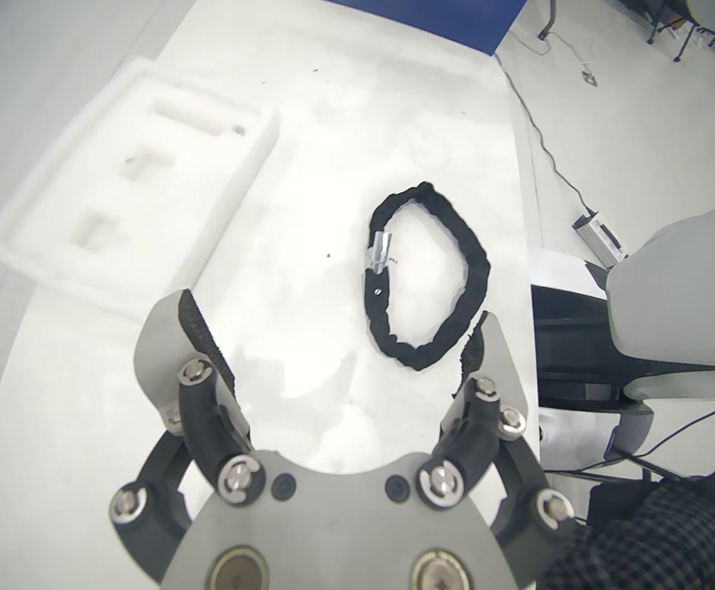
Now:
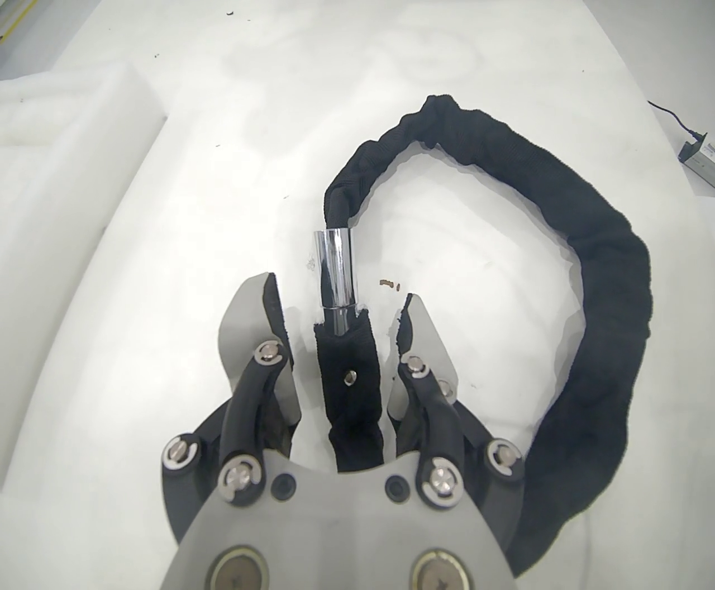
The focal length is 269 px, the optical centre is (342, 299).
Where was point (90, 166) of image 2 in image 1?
[250, 161]
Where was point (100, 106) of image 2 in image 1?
[259, 128]
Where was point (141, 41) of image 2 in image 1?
[249, 63]
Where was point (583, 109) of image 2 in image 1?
[489, 199]
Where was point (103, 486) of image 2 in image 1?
[254, 326]
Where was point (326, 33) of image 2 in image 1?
[375, 114]
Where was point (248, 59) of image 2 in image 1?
[329, 115]
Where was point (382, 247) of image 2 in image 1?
[392, 243]
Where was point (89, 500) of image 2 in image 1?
[244, 332]
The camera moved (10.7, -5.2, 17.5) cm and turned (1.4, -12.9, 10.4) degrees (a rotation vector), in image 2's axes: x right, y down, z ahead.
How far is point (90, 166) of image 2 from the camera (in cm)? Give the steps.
In image 1: (250, 161)
Lens distortion: too large to triangulate
Estimated depth ≈ 17.0 cm
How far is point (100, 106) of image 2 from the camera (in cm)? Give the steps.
In image 1: (259, 128)
Lens distortion: too large to triangulate
Estimated depth ≈ 17.0 cm
